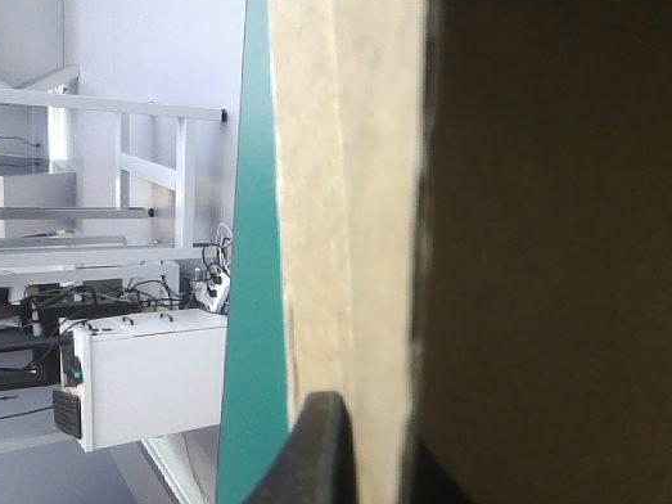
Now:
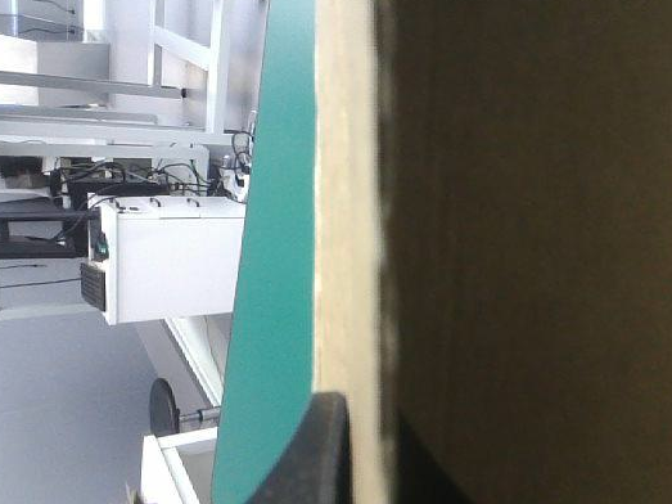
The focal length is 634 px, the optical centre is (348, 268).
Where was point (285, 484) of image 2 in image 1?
on the gripper
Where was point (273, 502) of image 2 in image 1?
on the gripper
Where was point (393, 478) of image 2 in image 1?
on the gripper
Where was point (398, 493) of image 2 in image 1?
on the gripper
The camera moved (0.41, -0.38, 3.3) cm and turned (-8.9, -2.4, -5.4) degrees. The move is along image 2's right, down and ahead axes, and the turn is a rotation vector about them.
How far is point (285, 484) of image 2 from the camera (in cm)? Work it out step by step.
In image 1: it moves with the camera, so can't triangulate
Depth ≈ 8.4 cm
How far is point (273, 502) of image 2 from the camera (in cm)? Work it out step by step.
In image 1: it moves with the camera, so can't triangulate
Depth ≈ 8.0 cm
